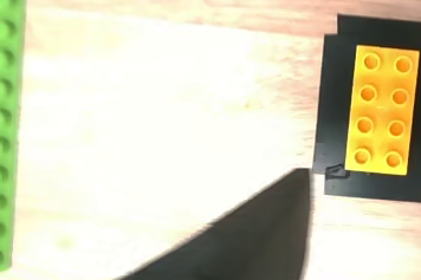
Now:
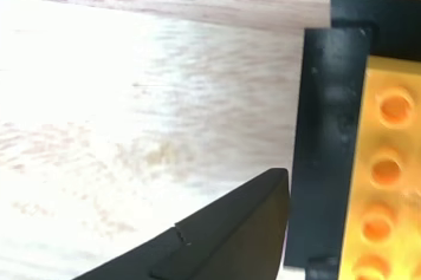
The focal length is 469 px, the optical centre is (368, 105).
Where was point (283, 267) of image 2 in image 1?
[312, 172]
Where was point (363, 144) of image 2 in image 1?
[356, 84]
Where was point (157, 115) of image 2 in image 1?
[247, 83]
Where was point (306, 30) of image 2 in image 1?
[325, 34]
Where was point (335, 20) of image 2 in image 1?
[339, 29]
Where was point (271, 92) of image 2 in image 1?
[306, 68]
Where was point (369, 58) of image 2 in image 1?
[357, 46]
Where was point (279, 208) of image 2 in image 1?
on the gripper
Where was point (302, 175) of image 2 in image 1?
[322, 114]
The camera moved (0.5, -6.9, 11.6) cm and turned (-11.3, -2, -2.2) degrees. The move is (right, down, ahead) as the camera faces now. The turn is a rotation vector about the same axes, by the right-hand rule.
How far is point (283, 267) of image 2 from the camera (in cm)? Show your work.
Match in image 1: (312, 172)
Lens distortion: small
Without the rotation = (312, 172) rotated by (11.3, 2, 2.2) degrees = (328, 77)
Parallax in y = 77 − 267 = -190 px
Pixels from centre = 77 − 105 = -28 px
Depth = (focal length × move down − pixels from centre × move ahead) ÷ parallax = (469 × (-6.9) − (-28) × 11.6) ÷ (-190) = (-3236.1 − (-324.8)) ÷ (-190) = -2911.3 ÷ (-190) = 15.3 cm
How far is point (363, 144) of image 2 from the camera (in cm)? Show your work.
Match in image 1: (356, 84)
Lens distortion: small
Without the rotation = (356, 84) rotated by (11.3, 2, 2.2) degrees = (375, -11)
Parallax in y = -11 − 144 = -155 px
Pixels from centre = -11 − 105 = -116 px
Depth = (focal length × move down − pixels from centre × move ahead) ÷ parallax = (469 × (-6.9) − (-116) × 11.6) ÷ (-155) = (-3236.1 − (-1345.6)) ÷ (-155) = -1890.5 ÷ (-155) = 12.2 cm
